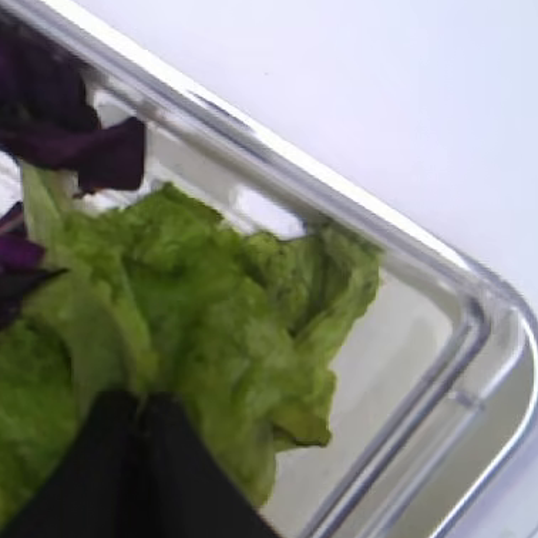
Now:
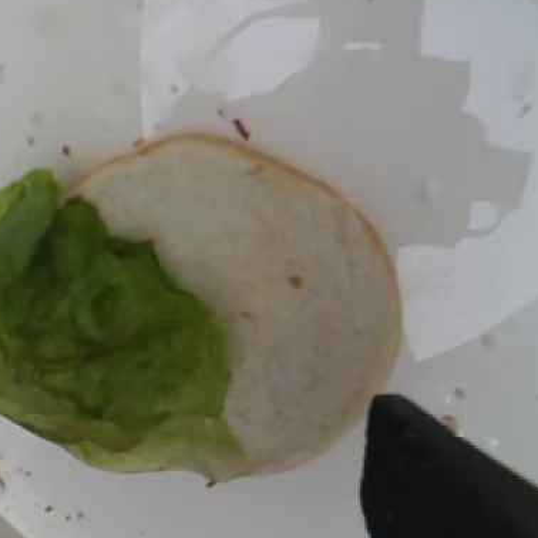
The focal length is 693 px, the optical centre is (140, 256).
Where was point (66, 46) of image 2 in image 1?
out of view
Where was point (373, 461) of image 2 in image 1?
on the gripper
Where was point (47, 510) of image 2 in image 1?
out of view
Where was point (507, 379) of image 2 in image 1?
out of view
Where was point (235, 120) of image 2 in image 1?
out of view
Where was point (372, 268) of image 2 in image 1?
out of view
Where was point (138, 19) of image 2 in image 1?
out of view
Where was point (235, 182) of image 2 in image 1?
out of view
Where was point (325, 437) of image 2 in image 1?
out of view
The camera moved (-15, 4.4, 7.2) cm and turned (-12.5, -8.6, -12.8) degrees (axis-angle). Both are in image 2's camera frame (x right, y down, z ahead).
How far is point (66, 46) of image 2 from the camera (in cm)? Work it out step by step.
Match in image 1: out of view, so can't triangulate
Depth ≈ 17.2 cm
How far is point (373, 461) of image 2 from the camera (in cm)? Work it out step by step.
Match in image 1: it moves with the camera, so can't triangulate
Depth ≈ 11.4 cm
